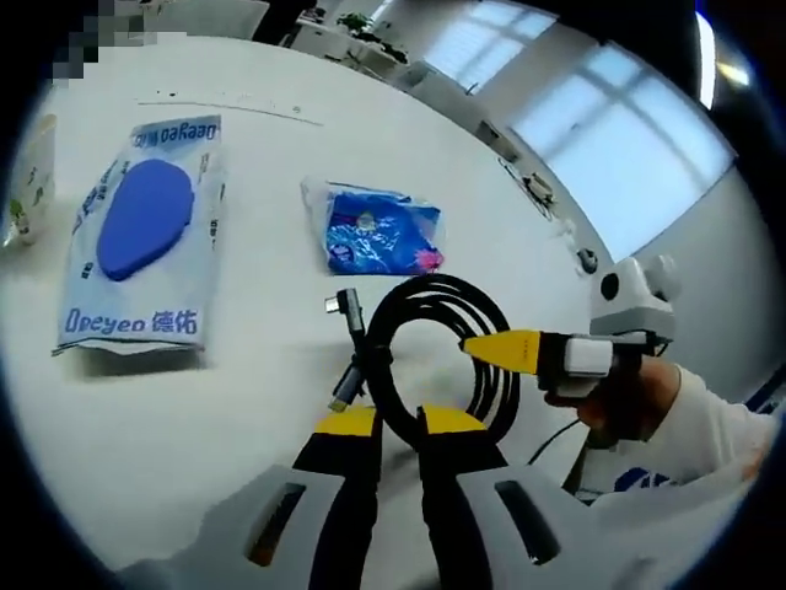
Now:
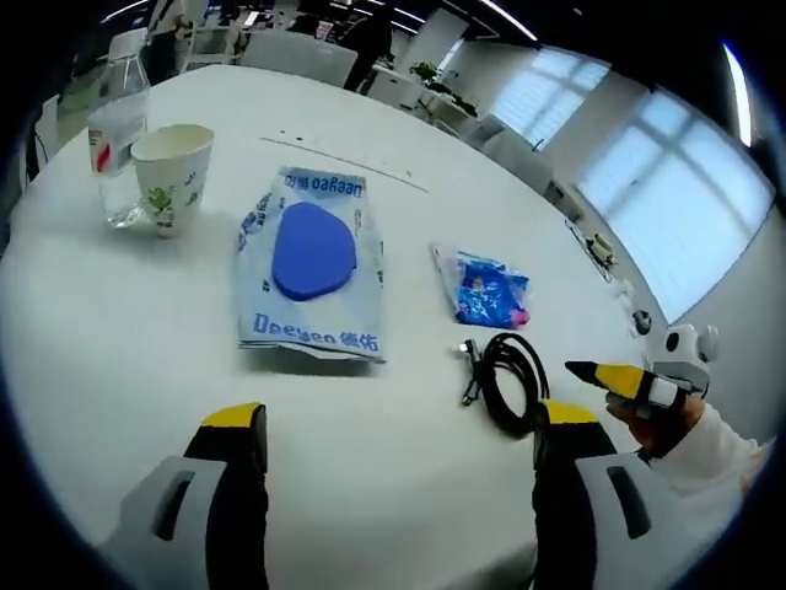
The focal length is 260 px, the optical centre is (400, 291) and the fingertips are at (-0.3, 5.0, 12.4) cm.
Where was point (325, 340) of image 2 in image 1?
[133, 327]
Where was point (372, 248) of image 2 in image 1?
[213, 195]
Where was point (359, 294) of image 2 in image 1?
[186, 257]
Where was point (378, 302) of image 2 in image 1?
[207, 263]
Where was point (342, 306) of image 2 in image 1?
[163, 277]
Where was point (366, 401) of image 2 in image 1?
[188, 402]
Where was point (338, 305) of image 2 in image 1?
[159, 277]
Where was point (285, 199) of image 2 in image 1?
[130, 162]
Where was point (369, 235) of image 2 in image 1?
[213, 180]
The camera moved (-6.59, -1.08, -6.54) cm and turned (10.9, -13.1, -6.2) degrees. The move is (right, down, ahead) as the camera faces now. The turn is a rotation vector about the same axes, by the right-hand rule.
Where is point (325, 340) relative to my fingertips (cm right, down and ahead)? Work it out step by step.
Match in image 1: (133, 327)
Lens distortion: too large to triangulate
Depth by eye ~ 16.6 cm
Right of the camera ~ -5.0 cm
Down from the camera ~ 3.2 cm
From the fingertips = (right, down, depth) - fingertips = (-5.0, 3.2, 16.6) - (-0.3, 5.0, 12.4) = (-4.7, -1.8, 4.2) cm
Would the fingertips close on that exact spot? no
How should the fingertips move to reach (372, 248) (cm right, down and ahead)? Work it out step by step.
Match in image 1: (213, 195)
Lens distortion: too large to triangulate
Depth by eye ~ 24.5 cm
Right of the camera = (x - centre x) * depth / focal length = (372 - 400) * 24.5 / 260 = -2.6 cm
Down from the camera = (y - centre y) * depth / focal length = (248 - 291) * 24.5 / 260 = -4.1 cm
From the fingertips = (right, down, depth) - fingertips = (-2.6, -4.1, 24.5) - (-0.3, 5.0, 12.4) = (-2.3, -9.1, 12.1) cm
Would the fingertips close on that exact spot? no
